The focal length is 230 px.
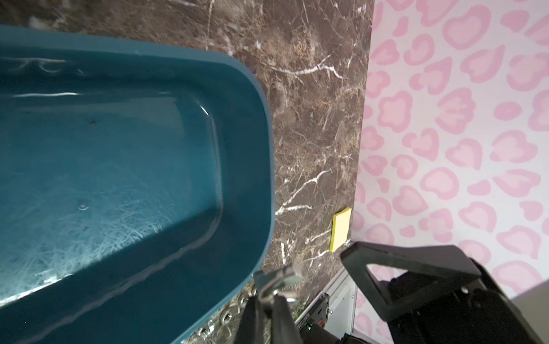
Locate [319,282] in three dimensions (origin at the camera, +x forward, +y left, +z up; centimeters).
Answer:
(48.7, -9.2, -21.6)

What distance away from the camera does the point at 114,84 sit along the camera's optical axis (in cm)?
15.1

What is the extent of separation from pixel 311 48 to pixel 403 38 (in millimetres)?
346

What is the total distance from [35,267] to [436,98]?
67.6 cm

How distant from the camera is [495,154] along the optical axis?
19.40 inches

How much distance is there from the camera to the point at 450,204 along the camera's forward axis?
1.812 feet

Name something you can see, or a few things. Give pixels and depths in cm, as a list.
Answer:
- wing nut (278, 281): 8.9 cm

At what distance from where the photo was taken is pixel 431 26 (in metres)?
0.517

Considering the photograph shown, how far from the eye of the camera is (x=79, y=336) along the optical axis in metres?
0.145

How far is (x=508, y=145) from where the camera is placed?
1.571 feet

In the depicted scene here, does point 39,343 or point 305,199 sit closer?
point 39,343

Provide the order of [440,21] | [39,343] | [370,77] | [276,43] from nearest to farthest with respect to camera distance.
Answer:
[39,343] < [276,43] < [440,21] < [370,77]

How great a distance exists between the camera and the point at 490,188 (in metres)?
0.507

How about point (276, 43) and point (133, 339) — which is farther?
point (276, 43)

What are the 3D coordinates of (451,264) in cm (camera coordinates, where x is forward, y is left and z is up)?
(13.8, -10.2, -5.1)

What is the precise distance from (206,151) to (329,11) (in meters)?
0.293

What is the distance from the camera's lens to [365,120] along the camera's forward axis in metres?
0.631

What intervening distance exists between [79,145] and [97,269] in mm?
83
